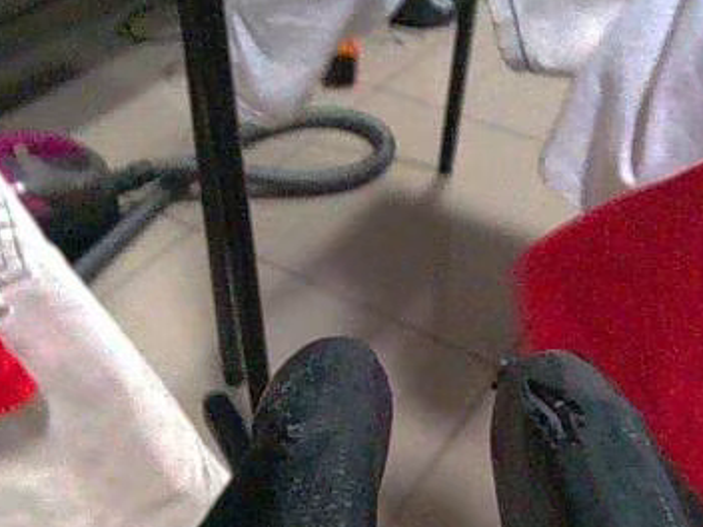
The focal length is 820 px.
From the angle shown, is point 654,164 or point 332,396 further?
point 654,164

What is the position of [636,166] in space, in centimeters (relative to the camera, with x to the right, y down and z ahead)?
(15.2, -5.1, 43.4)

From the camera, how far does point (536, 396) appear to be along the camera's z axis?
0.270 ft

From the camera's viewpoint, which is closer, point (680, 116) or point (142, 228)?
point (680, 116)

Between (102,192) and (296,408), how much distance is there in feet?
3.856

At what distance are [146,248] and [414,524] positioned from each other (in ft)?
1.992

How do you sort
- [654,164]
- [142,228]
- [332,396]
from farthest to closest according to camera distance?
[142,228] → [654,164] → [332,396]

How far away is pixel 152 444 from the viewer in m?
0.422

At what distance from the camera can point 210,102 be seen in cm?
55.7

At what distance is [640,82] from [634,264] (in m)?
0.118

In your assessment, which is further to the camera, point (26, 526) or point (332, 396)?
point (26, 526)

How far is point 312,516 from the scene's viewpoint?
0.212 feet

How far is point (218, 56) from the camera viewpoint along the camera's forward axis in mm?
535

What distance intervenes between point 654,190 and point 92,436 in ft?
0.968

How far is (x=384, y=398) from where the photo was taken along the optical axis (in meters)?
0.088

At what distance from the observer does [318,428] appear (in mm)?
74

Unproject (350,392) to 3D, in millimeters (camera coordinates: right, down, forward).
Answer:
(0, 13, 82)

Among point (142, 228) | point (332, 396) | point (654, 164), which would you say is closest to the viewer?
point (332, 396)

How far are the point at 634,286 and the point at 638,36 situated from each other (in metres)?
0.140

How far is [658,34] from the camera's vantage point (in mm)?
408

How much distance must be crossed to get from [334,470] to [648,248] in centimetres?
30.5

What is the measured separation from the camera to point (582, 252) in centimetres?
37.9

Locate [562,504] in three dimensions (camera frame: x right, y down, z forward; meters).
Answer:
(0.018, 0.020, 0.067)
